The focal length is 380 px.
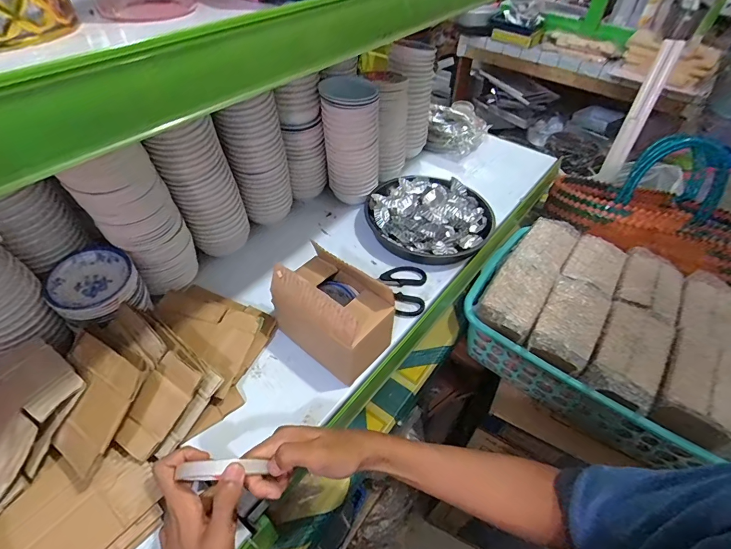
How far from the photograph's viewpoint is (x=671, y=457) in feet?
1.813

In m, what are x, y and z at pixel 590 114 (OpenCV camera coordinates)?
(1.227, -0.872, 2.078)

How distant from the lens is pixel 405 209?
0.638 m

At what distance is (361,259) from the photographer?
0.614 metres

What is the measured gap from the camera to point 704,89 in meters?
1.672

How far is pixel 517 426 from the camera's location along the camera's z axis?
656mm

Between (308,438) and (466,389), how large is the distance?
0.690 metres

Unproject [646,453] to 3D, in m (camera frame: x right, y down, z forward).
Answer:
(0.425, 0.271, 0.576)

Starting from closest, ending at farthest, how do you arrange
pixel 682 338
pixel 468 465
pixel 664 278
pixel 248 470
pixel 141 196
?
pixel 248 470 → pixel 468 465 → pixel 141 196 → pixel 682 338 → pixel 664 278

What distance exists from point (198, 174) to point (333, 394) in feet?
1.053

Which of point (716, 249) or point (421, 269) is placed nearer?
point (421, 269)

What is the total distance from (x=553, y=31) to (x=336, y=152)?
6.301ft

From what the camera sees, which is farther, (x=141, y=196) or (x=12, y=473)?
(x=141, y=196)

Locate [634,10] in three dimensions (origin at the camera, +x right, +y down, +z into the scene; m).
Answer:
(1.267, -1.242, 1.790)

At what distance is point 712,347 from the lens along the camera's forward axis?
1.815ft

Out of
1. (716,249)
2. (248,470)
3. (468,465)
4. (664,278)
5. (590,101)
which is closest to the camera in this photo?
(248,470)

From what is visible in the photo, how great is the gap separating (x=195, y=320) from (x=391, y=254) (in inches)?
11.85

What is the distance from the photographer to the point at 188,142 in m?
0.443

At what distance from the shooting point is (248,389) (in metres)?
0.455

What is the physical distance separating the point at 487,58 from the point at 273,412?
7.547ft

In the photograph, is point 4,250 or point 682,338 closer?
point 4,250

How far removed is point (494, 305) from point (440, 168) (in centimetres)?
37.0

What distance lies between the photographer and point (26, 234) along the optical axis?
42.3 centimetres
